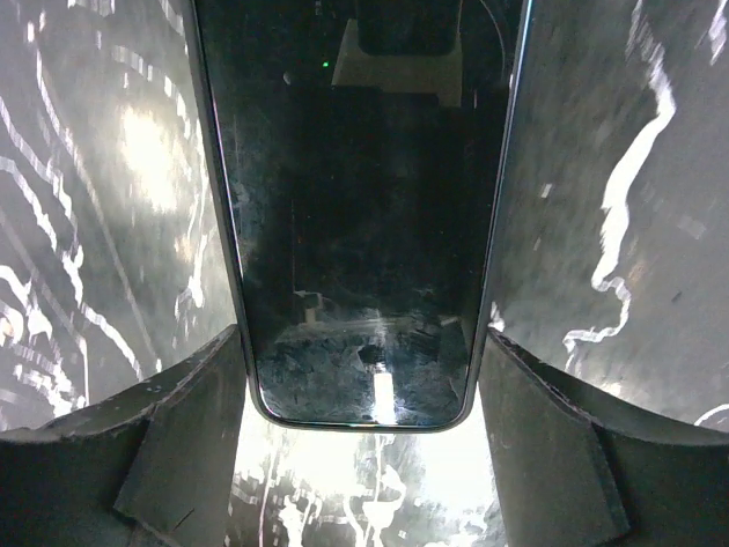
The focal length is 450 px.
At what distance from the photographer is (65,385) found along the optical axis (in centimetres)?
20.4

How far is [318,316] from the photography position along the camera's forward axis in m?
0.131

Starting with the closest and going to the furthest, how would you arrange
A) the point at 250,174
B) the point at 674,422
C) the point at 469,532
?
the point at 674,422
the point at 250,174
the point at 469,532

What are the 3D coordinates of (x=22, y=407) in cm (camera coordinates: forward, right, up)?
(21.8, -16.5, -6.5)

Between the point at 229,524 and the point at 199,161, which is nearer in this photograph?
the point at 199,161

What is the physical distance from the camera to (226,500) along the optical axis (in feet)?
0.381

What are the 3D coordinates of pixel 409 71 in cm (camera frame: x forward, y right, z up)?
(10.1, 1.0, 4.5)

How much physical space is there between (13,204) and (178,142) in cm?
7.1

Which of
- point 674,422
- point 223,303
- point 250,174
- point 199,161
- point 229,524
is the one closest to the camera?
point 674,422

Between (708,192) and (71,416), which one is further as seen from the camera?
(708,192)

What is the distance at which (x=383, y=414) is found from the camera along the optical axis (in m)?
0.147

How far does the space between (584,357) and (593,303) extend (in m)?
0.022

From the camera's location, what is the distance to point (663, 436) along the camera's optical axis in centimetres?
6.1

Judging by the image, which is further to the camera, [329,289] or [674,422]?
[329,289]

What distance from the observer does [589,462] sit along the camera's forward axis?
0.229 feet

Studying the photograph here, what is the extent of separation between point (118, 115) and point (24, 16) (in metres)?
0.031

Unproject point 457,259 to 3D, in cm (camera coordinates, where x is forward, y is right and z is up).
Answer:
(12.2, 2.5, 0.4)

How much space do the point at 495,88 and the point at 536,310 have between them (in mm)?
72

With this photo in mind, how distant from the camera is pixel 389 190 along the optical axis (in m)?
0.114

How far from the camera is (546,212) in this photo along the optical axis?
126 mm

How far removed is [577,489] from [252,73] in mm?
106

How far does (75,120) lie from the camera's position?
0.136m

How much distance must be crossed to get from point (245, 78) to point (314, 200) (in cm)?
3.2
